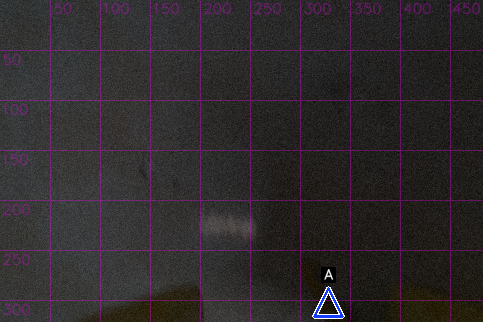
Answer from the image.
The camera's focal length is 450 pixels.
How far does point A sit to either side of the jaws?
7 mm right
